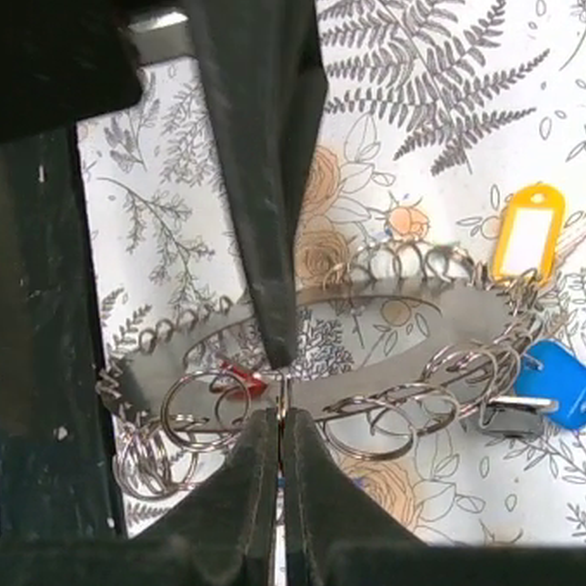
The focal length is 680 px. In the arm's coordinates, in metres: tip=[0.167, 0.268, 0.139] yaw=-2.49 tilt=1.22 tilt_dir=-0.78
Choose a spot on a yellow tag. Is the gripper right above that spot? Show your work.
Yellow tag: at (524, 246)
Going straight down, the gripper lands at: (399, 486)
Error right in the image ≈ 0.055 m
Error up in the image ≈ 0.090 m
Image right, in the arm's axes = (cos(yaw), sin(yaw)) = (cos(-2.49), sin(-2.49)) = (-0.795, -0.606)
Image up, in the arm's axes = (-sin(yaw), cos(yaw)) = (0.606, -0.795)
Move = error right · image right + error up · image up = 0.055 · (-0.795, -0.606) + 0.090 · (0.606, -0.795) = (0.011, -0.105) m
Target = tip + move = (0.167, 0.268) + (0.011, -0.105) = (0.178, 0.163) m
Distance to move = √(0.011² + (-0.105)²) = 0.106 m
Lined up (within 0.02 m)? 0.106 ≥ 0.02, so no
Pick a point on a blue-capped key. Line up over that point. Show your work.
Blue-capped key: at (552, 374)
Going straight down, the gripper lands at: (399, 486)
Error right in the image ≈ 0.059 m
Error up in the image ≈ 0.033 m
Image right, in the arm's axes = (cos(yaw), sin(yaw)) = (cos(-2.49), sin(-2.49)) = (-0.795, -0.606)
Image up, in the arm's axes = (-sin(yaw), cos(yaw)) = (0.606, -0.795)
Move = error right · image right + error up · image up = 0.059 · (-0.795, -0.606) + 0.033 · (0.606, -0.795) = (-0.027, -0.062) m
Target = tip + move = (0.167, 0.268) + (-0.027, -0.062) = (0.140, 0.206) m
Distance to move = √((-0.027)² + (-0.062)²) = 0.068 m
Lined up before moving (within 0.02 m)? 0.068 ≥ 0.02, so no
